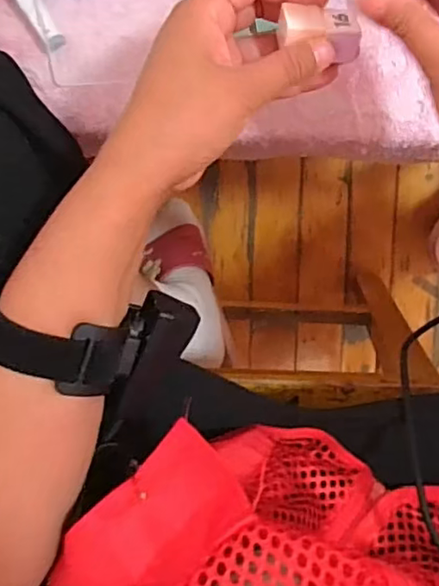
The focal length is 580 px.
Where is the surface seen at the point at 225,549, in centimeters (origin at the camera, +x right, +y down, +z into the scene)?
(0.4, 11.4, 28.1)

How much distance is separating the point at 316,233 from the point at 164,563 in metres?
0.65

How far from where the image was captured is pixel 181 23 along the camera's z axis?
0.896 ft

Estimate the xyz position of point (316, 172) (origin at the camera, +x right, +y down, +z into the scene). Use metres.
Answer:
(0.149, -0.187, 0.872)

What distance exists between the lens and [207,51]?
0.895 feet

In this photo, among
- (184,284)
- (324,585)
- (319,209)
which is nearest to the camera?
(324,585)

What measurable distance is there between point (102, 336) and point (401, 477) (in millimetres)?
228

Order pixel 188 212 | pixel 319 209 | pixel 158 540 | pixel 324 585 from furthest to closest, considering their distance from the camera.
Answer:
pixel 319 209, pixel 188 212, pixel 158 540, pixel 324 585

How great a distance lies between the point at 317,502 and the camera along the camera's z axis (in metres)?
0.39

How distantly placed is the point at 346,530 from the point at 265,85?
283mm

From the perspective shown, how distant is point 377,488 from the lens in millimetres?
403

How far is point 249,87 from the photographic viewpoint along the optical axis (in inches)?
10.92

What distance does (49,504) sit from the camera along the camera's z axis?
1.028 feet

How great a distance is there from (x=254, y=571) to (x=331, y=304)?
2.201ft

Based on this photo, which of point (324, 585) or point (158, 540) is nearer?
point (324, 585)

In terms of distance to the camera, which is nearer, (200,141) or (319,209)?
(200,141)

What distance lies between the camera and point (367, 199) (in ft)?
2.88

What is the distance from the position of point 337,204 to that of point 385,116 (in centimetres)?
49.8

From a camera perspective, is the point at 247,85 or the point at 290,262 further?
the point at 290,262

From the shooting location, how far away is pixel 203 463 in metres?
0.32

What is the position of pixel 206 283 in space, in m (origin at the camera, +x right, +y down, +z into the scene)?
(-0.013, -0.013, 0.681)

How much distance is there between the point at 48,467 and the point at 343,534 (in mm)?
194

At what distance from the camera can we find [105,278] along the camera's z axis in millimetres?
290
